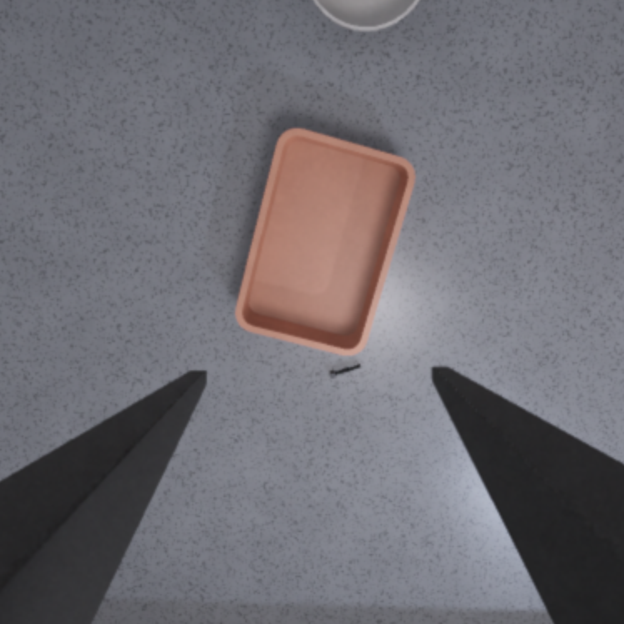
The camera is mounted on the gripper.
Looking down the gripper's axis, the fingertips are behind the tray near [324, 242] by 0.339m.
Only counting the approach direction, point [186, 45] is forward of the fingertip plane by 0.337m.
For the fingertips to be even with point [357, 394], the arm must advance 0.346m.
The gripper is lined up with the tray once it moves 0.006m to the right and 0.013m up.
